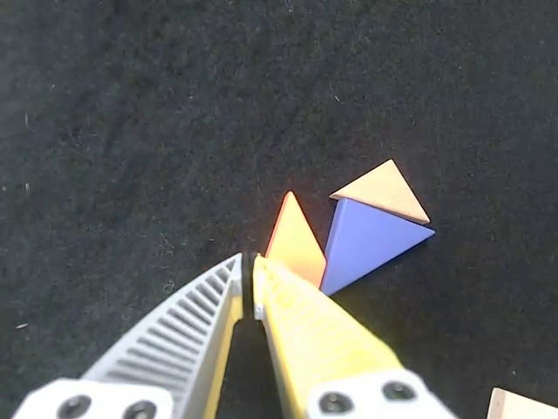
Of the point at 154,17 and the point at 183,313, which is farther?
the point at 154,17

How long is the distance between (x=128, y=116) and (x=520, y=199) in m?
0.197

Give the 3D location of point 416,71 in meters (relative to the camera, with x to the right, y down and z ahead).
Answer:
(0.077, -0.070, 0.208)

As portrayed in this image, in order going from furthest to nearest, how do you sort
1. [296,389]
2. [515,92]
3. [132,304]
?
[515,92] > [132,304] > [296,389]

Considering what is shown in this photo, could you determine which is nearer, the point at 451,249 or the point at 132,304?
the point at 132,304

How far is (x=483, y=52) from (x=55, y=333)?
0.816ft

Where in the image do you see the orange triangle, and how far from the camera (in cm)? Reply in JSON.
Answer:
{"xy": [296, 240], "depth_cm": 16.9}

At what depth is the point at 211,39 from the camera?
186 mm

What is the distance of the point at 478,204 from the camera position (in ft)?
0.658

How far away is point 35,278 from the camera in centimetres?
15.1

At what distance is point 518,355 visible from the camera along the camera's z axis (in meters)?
0.189

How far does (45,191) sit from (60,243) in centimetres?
2.2

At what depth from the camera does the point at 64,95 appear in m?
0.167

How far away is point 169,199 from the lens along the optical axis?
16.7 centimetres

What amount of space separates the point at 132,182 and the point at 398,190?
118mm

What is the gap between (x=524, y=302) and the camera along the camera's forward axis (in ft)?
0.640

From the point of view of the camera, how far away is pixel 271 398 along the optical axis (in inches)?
6.30

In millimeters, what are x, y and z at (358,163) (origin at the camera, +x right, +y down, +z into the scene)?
(43, -20, 190)
